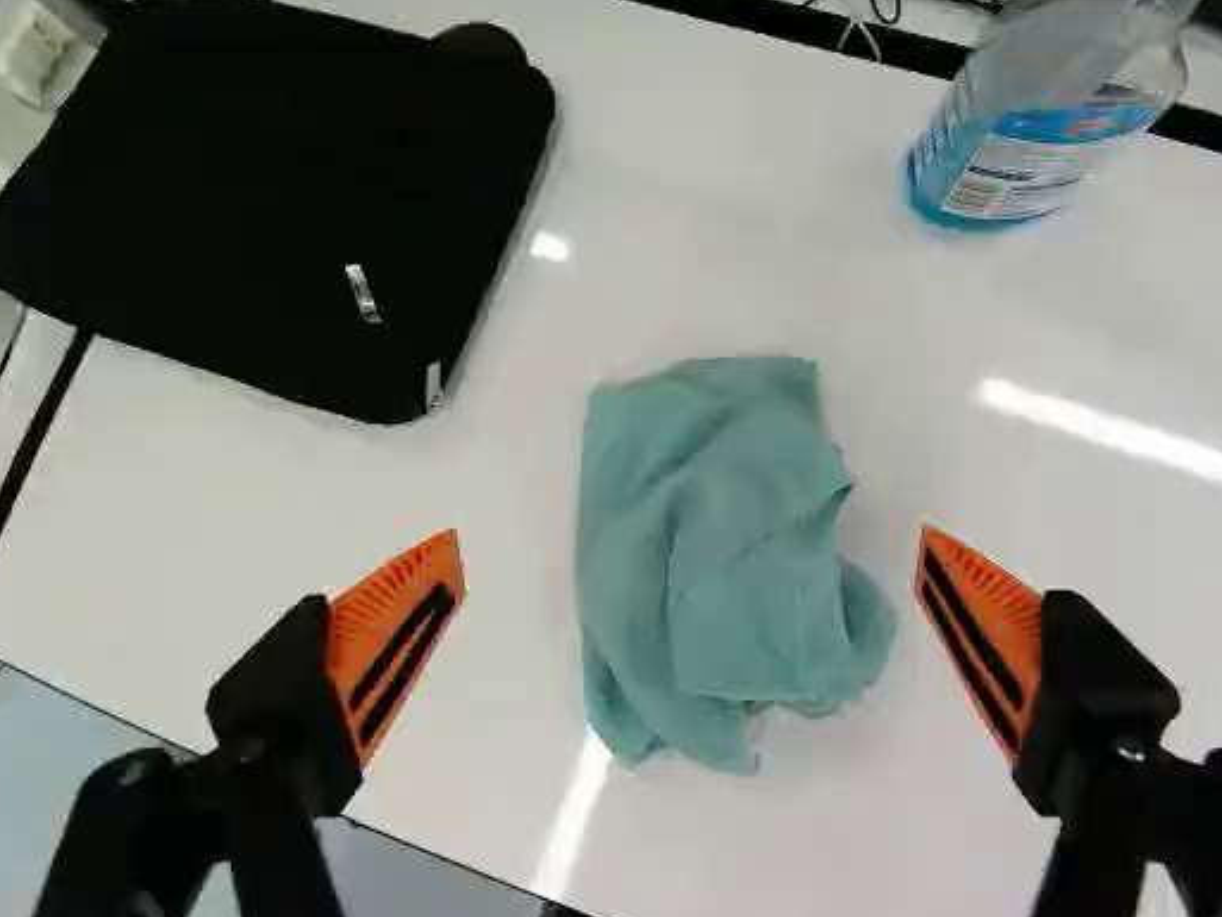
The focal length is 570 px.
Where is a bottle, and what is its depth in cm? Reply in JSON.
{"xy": [1075, 67], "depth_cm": 26.4}
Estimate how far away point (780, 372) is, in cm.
36.2
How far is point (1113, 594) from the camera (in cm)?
34.5
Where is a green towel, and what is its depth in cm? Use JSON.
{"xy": [725, 608], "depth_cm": 29.1}
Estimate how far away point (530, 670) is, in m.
0.33
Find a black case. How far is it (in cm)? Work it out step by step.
Position in the image: (248, 146)
Endpoints: (66, 103), (503, 254)
Apparent size = √((503 − 66)² + (254 − 103)²) = 462 px
Real size ≈ 31.2 cm
Distance from the camera = focal length × real size ÷ apparent size = 570 × 31.2 ÷ 462 = 38.5 cm
